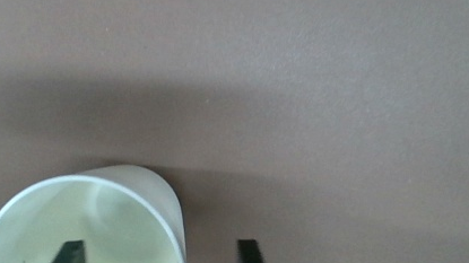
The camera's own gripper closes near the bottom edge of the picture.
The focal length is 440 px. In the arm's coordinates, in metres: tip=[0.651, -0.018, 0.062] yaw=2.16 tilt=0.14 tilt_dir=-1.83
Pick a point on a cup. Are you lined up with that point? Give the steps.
Cup: at (116, 208)
Spot straight below the gripper: (176, 219)
Gap right in the image ~ -0.033 m
Gap up in the image ~ 0.003 m
Image right, in the arm's axes = (cos(yaw), sin(yaw)) = (cos(2.16), sin(2.16)) = (-0.556, 0.831)
Image up, in the arm's axes = (-sin(yaw), cos(yaw)) = (-0.831, -0.556)
Move = gap right * image right + gap up * image up = -0.033 * (-0.556, 0.831) + 0.003 * (-0.831, -0.556) = (0.016, -0.029) m
Target = tip + move = (0.651, -0.018) + (0.016, -0.029) = (0.667, -0.047) m
Distance to move = sqrt(0.016**2 + (-0.029)**2) = 0.033 m
Lined up (within 0.02 m)? 0.033 >= 0.02, so no
